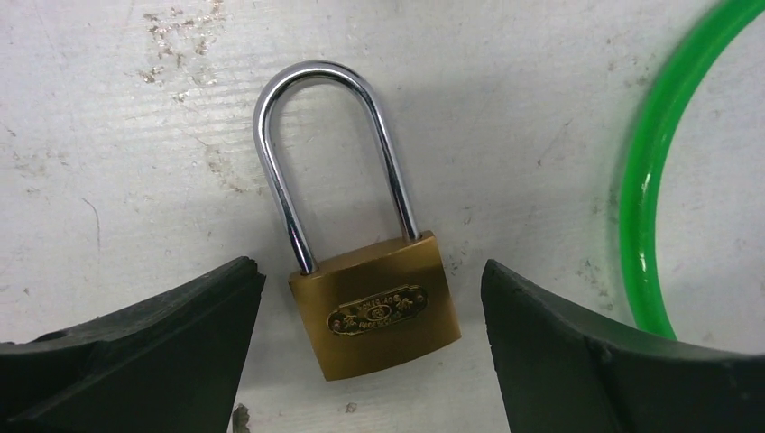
<question>How wide is the brass padlock from the gripper's point of view? [millimeters]</question>
<answer>47mm</answer>
<question>Now find how far the shackle seen at 309,69 is from the brass padlock seen at 373,298. [millimeters]</question>
<answer>85mm</answer>
<question>depth from camera for the shackle
[millimeters]</question>
<answer>136mm</answer>
<question>What is the true length of the brass padlock, not its size in pixels? [millimeters]</question>
<answer>120mm</answer>
